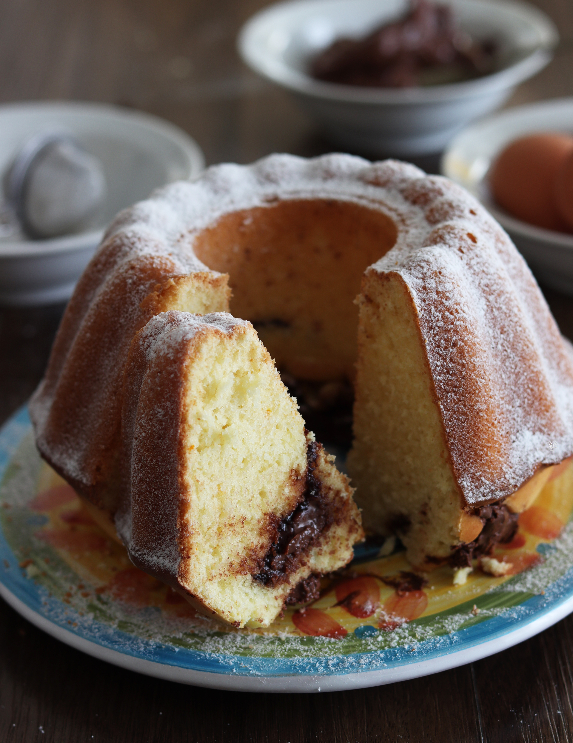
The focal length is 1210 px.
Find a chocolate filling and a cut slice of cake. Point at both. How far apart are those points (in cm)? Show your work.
Chocolate filling: at (297, 529), depth ≈ 40.2 cm
Cut slice of cake: at (224, 472), depth ≈ 38.0 cm
Gap across the image ≈ 3.1 cm
Depth gap = 40.2 − 38.0 = 2.2 cm
Total distance = √(gap across the image² + depth gap²) = √(3.1² + 2.2²) = 3.8 cm
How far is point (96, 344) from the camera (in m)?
0.431
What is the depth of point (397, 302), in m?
0.406
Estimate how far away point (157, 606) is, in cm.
40.8
